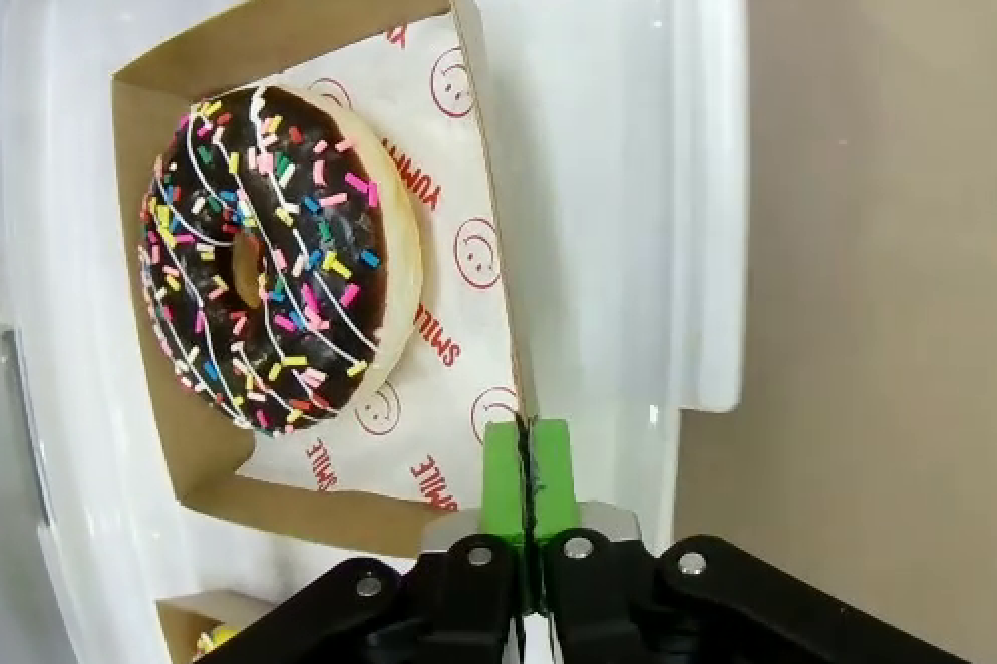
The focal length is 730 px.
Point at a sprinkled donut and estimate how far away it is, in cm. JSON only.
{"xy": [279, 247], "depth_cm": 18.1}
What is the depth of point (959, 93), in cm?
17.3
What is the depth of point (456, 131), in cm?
19.5
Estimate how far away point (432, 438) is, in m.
0.202
